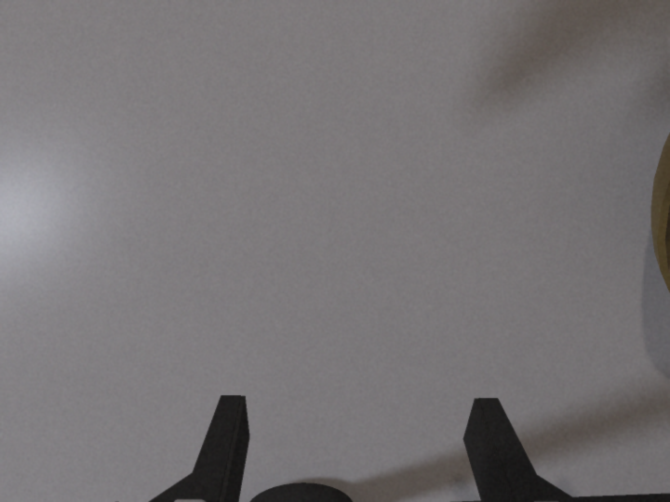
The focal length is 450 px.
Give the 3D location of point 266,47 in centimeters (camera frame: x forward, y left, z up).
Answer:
(17.4, 2.7, 8.0)

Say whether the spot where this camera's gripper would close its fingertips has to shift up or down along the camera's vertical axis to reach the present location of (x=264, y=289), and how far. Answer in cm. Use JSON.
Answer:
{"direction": "up", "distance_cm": 2.6}

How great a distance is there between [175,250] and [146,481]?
21.0cm

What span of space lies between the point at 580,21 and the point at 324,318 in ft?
0.60

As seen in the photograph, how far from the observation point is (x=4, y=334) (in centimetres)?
24.6

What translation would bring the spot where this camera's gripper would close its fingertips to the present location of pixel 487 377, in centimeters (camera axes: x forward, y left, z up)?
(16.2, -9.1, -3.5)

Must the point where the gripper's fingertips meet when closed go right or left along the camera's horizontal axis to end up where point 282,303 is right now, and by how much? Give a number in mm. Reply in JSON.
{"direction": "left", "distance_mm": 36}

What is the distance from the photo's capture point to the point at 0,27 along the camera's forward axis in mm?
166

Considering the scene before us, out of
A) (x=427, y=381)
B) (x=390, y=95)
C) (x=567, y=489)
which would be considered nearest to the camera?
(x=390, y=95)

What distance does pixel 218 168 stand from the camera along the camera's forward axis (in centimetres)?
20.0

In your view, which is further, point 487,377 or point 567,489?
point 567,489

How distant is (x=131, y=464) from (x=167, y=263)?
7.15 inches

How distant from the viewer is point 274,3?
16.6cm

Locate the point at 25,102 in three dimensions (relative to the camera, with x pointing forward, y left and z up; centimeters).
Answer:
(18.1, 12.5, 6.0)

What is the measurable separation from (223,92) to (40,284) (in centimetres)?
14.2

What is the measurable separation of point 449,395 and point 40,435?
27.2 cm

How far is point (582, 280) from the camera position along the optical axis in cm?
24.7

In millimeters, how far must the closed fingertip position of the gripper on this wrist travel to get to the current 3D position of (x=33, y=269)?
190

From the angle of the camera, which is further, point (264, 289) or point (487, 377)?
point (487, 377)

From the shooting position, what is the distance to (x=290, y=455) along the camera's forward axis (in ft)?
1.05

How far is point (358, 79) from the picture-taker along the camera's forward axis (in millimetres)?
183

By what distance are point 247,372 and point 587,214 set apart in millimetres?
209

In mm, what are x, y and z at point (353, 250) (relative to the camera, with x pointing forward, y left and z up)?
(228, -9, 0)

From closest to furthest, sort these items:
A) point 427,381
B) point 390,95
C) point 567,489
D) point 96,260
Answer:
1. point 390,95
2. point 96,260
3. point 427,381
4. point 567,489

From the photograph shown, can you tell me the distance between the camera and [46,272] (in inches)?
8.88

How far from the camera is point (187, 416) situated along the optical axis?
11.50 inches
